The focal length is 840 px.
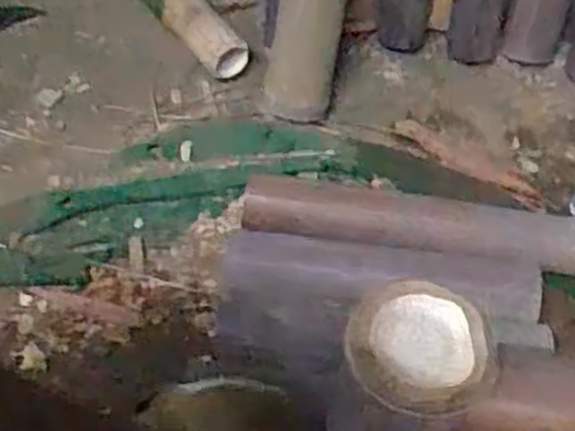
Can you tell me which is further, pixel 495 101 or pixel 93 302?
pixel 495 101

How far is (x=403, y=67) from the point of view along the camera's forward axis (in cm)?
116.8

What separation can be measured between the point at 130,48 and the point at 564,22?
582 mm

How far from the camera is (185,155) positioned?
3.318 feet

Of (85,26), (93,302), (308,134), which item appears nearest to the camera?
(93,302)

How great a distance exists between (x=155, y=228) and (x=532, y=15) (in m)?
0.595

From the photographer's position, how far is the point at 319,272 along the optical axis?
883 mm

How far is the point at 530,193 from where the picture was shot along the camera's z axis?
1.005m

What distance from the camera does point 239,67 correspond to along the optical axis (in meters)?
1.070

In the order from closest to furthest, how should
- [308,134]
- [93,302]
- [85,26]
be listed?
[93,302], [308,134], [85,26]

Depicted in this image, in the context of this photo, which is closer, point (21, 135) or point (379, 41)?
point (21, 135)

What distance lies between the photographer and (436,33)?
3.800ft

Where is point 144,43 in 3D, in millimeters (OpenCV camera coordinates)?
(-186, -224, 1105)

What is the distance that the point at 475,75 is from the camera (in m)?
1.122

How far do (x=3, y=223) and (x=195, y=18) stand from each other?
349mm

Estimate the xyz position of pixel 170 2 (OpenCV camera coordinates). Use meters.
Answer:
(-0.152, -0.278, 1.108)

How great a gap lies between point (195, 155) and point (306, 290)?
0.801ft

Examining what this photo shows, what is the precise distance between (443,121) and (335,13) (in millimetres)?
241

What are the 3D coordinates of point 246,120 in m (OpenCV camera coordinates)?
(-0.051, -0.119, 1.054)

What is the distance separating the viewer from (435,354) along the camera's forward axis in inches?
15.06

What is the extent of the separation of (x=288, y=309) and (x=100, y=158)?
0.306m

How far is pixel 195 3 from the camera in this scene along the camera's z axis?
1.096 meters
